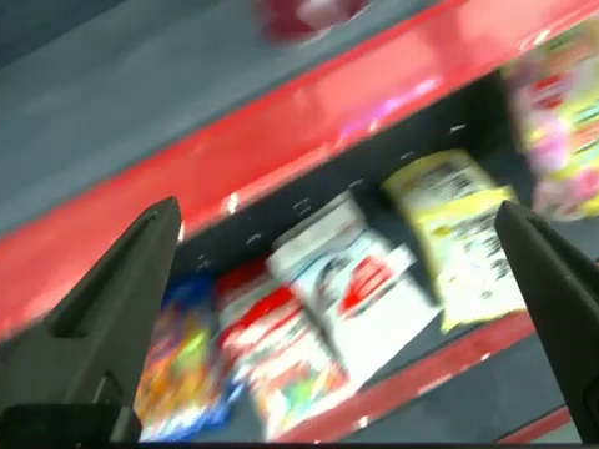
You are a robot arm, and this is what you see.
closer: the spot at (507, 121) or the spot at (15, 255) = the spot at (15, 255)
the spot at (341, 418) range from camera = 50.0 centimetres
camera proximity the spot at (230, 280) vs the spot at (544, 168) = the spot at (544, 168)
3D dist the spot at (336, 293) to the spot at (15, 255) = 40.1 centimetres
